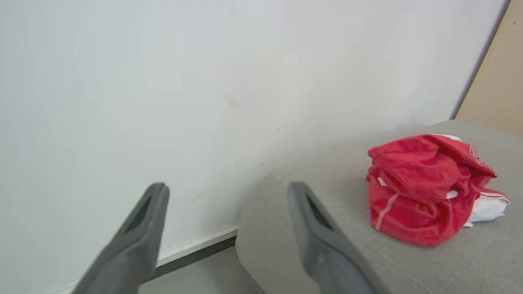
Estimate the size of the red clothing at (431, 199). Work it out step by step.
True span ~ 16.1 cm
Edge pixels: (431, 134), (431, 246)
Span in the image = 246 - 134 = 112 px
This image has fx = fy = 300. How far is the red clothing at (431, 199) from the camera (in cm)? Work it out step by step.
Depth = focal length * true span / span in the image = 300 * 16.1 / 112 = 43.1 cm
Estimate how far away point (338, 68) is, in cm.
76.0
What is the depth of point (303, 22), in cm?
62.3
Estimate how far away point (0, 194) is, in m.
0.44
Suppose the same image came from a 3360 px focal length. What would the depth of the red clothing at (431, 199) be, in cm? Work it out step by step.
Depth = focal length * true span / span in the image = 3360 * 16.1 / 112 = 483.0 cm
